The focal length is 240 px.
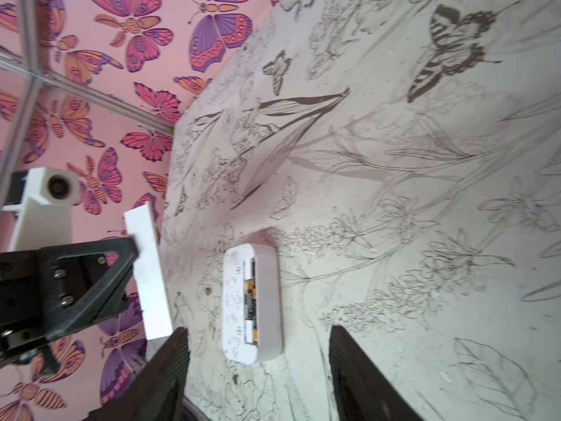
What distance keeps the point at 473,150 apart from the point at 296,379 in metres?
0.28

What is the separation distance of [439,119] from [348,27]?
185mm

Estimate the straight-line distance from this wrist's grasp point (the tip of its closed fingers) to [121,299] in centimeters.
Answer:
17.0

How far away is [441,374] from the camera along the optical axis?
0.652 feet

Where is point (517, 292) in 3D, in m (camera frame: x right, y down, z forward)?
(0.160, 0.052, 0.179)

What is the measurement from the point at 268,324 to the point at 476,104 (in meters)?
0.29

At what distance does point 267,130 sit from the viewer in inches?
16.28

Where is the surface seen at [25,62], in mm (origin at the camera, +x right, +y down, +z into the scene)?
(-683, -369, 561)

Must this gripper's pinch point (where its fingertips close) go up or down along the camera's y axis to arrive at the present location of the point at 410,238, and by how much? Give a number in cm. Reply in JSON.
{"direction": "up", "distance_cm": 2.6}

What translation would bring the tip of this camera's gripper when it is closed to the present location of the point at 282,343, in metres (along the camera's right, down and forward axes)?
(0.010, 0.111, 0.216)

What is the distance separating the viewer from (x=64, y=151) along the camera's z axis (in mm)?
642

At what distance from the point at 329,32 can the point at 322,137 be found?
0.15m

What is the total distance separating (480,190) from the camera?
0.660ft

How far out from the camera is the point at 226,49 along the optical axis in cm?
58.7

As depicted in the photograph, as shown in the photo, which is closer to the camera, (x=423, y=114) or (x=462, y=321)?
(x=462, y=321)

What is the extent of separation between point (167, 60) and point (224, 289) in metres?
0.61

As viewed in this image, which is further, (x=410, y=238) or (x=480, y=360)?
(x=410, y=238)

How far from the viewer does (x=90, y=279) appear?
187 mm

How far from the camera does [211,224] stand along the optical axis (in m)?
0.50

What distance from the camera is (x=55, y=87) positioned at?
644 millimetres

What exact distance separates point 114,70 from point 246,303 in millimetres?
737

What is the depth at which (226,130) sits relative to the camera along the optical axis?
0.53 meters

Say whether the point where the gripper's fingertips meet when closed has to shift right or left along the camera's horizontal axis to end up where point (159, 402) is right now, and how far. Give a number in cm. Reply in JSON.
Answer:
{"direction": "left", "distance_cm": 2.9}

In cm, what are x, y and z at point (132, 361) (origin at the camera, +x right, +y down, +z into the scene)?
(-45.5, 42.8, 68.6)

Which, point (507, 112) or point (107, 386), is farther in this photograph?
point (107, 386)

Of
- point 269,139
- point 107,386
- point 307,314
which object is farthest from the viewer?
point 107,386

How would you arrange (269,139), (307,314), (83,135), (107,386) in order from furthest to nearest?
(83,135) → (107,386) → (269,139) → (307,314)
